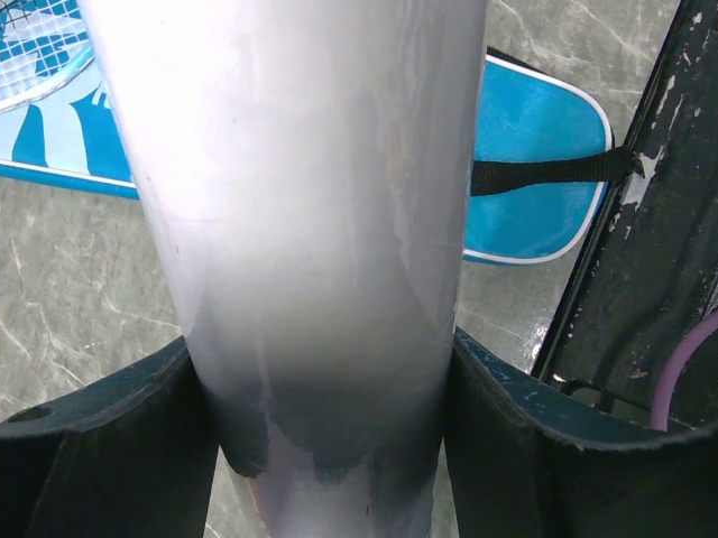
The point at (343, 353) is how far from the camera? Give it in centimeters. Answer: About 8.2 cm
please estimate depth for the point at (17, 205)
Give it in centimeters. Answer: About 32.8 cm
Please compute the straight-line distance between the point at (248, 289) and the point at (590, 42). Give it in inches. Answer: About 11.2 in
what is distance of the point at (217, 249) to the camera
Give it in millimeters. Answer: About 72 mm
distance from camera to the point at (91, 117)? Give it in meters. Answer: About 0.308 m
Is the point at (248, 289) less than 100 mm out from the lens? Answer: Yes
